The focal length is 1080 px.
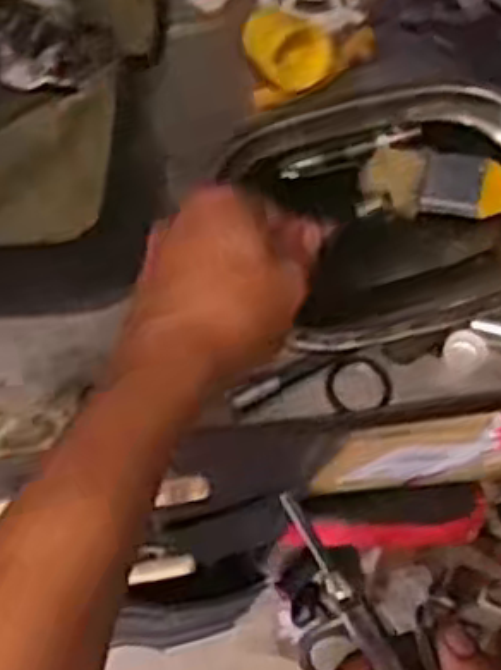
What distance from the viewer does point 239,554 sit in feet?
3.266

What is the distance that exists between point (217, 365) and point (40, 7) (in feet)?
1.090

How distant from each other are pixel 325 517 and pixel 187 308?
94.1 centimetres

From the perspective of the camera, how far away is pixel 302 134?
0.648m

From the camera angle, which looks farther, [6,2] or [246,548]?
[246,548]

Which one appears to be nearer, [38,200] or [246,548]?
[38,200]

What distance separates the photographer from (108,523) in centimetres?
36.3

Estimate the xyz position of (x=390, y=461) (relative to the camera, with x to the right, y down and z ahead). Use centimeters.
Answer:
(14.0, 12.7, 110.0)

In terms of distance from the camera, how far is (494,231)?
25.09 inches

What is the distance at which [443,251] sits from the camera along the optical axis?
0.644 m

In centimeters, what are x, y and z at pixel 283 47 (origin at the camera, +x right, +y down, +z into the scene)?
(2.0, -17.2, 65.5)

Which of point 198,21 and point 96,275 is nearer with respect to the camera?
point 96,275

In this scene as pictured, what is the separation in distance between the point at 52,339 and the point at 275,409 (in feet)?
0.433

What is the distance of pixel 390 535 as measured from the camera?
1317 millimetres

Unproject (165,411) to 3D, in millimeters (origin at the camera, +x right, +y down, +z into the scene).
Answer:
(-31, 28, 393)

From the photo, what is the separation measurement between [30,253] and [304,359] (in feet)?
0.558

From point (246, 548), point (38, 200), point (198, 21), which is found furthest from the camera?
point (246, 548)

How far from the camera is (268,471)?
79.2 cm

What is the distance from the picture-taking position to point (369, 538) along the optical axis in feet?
4.447

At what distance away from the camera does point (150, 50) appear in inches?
27.26

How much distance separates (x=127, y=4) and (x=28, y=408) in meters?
0.283

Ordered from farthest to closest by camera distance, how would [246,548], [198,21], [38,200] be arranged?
[246,548] > [198,21] > [38,200]

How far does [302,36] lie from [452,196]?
0.434 ft
